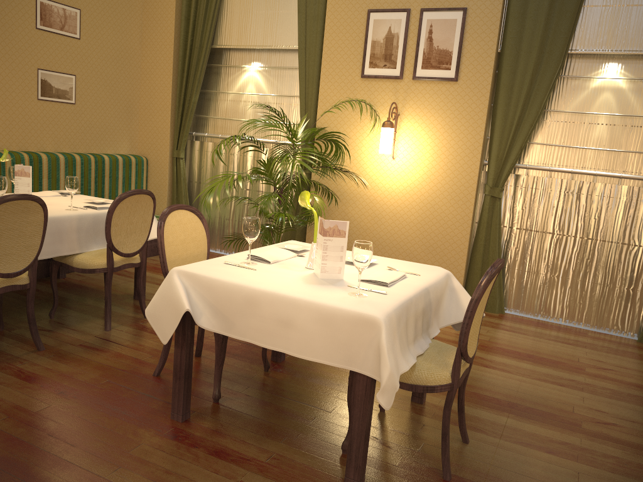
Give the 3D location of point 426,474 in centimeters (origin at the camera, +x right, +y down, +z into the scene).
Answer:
(46, 101, 241)

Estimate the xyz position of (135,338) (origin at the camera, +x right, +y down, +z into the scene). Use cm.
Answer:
(-122, 64, 364)

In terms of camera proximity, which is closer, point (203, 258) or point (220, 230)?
point (203, 258)

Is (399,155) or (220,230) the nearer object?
(399,155)

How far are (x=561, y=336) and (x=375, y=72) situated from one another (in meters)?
2.85

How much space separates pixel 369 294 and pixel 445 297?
2.35ft

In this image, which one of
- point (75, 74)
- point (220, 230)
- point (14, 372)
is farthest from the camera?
point (220, 230)

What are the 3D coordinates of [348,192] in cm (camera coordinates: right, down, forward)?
(26, -48, 550)

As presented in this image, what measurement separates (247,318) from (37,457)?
1018 millimetres

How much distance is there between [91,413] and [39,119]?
3.80 metres

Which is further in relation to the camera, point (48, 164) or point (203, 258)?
point (48, 164)

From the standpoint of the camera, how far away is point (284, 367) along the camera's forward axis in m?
3.41

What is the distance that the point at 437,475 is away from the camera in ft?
7.93

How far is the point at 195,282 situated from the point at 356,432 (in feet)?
3.06

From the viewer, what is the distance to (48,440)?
2405 mm

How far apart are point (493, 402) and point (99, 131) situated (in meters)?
4.96

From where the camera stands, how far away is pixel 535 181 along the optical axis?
16.1ft

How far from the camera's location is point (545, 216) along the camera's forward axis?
489 cm

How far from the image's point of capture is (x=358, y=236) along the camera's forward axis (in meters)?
5.51

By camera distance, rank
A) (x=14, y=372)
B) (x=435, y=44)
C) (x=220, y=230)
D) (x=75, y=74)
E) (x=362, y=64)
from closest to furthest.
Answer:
(x=14, y=372)
(x=435, y=44)
(x=362, y=64)
(x=75, y=74)
(x=220, y=230)

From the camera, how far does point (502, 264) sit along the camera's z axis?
2340 mm

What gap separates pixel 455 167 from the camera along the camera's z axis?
5.01 m

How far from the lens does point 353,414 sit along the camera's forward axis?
223cm
